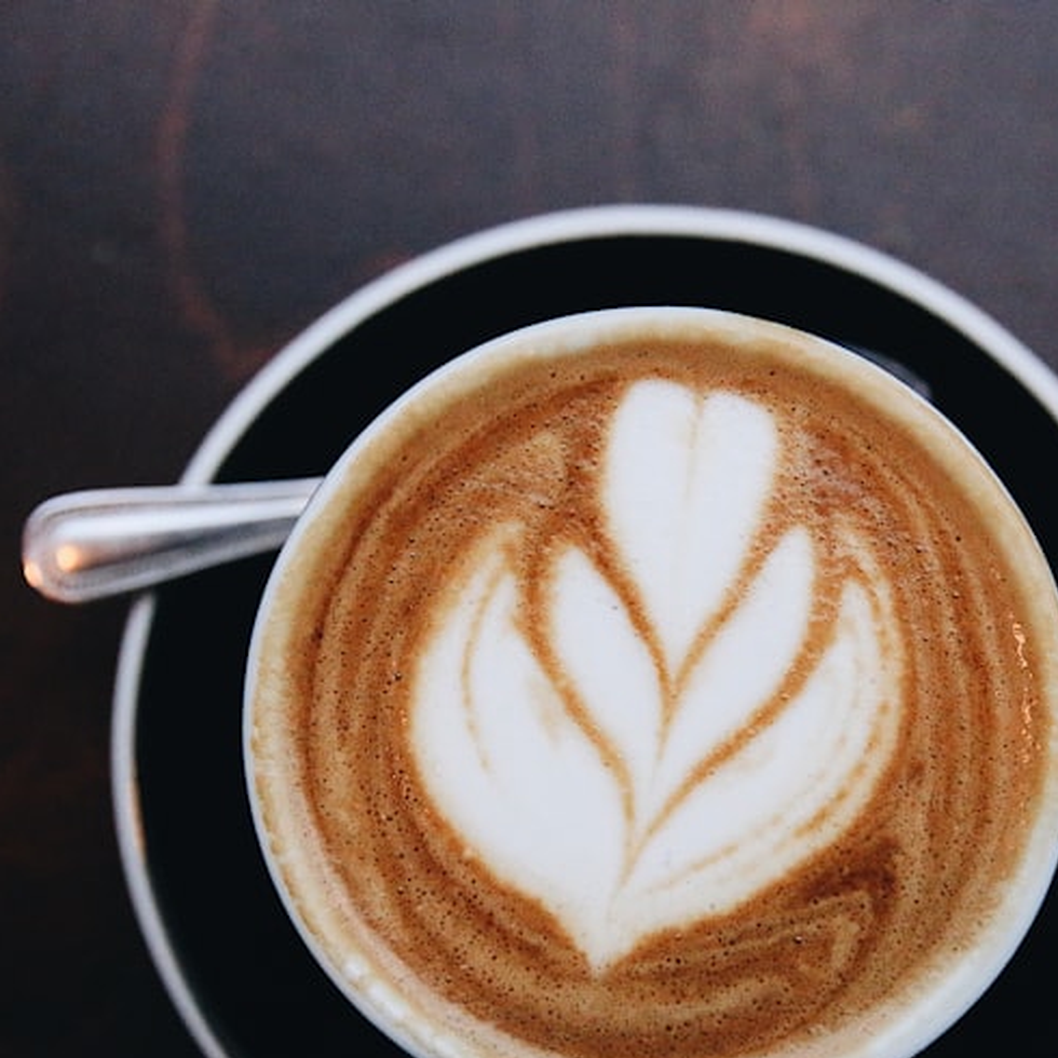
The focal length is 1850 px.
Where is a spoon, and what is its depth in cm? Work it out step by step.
Pixel: (152, 534)
Edge pixels: (22, 560), (312, 497)
Size in the image = √((312 − 22)² + (560 − 497)²) = 297 px
True size ≈ 3.8 cm
Depth = focal length × true size / size in the image = 1850 × 3.8 / 297 = 23.7 cm
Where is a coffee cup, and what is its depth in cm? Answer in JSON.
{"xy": [659, 722], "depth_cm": 22.7}
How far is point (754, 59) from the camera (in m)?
0.280
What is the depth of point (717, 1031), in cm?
22.9
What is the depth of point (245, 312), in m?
0.278
